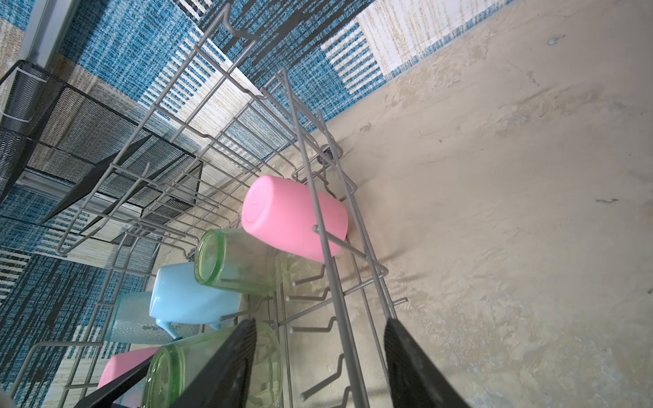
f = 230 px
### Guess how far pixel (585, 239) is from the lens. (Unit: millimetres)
About 202 mm

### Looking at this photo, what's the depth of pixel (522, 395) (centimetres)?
About 18.8 cm

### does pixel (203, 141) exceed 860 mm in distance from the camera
No

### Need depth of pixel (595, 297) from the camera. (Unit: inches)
About 7.4 in

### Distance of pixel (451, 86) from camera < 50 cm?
Yes

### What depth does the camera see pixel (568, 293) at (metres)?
About 0.195 m

